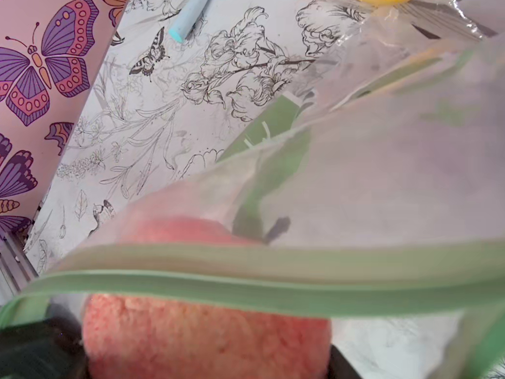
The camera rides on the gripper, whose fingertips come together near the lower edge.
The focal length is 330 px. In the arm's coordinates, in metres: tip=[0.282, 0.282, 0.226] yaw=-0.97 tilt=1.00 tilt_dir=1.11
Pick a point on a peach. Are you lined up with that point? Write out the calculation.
Peach: at (203, 372)
Going straight down, the gripper lands at: (209, 366)
Gap right in the image: about 0.014 m
Gap up in the image: about 0.003 m
Image right, in the arm's axes = (cos(yaw), sin(yaw)) = (cos(-0.97), sin(-0.97)) = (0.565, -0.825)
Image up, in the arm's axes = (-sin(yaw), cos(yaw)) = (0.825, 0.565)
Move = gap right * image right + gap up * image up = 0.014 * (0.565, -0.825) + 0.003 * (0.825, 0.565) = (0.010, -0.010) m
Target = tip + move = (0.282, 0.282) + (0.010, -0.010) = (0.292, 0.272) m
Length of the move = sqrt(0.010^2 + (-0.010)^2) = 0.014 m
Lined up (within 0.02 m)? 0.014 < 0.02, so yes
